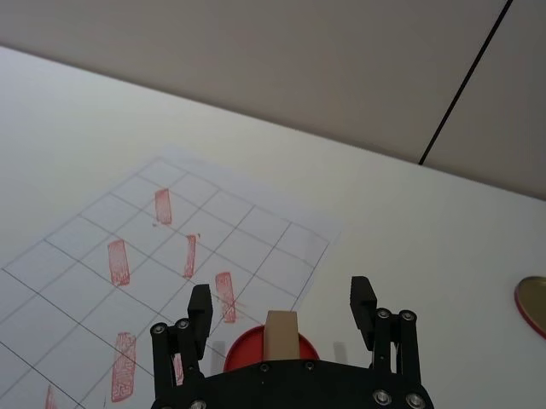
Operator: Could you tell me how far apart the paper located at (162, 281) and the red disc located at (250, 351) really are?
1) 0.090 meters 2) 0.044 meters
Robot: 1
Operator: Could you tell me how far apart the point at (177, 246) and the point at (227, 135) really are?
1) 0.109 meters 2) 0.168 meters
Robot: 2
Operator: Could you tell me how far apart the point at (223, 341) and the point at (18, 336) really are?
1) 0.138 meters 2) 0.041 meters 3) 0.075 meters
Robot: 1
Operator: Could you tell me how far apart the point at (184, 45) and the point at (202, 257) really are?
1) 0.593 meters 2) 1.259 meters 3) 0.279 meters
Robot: 3
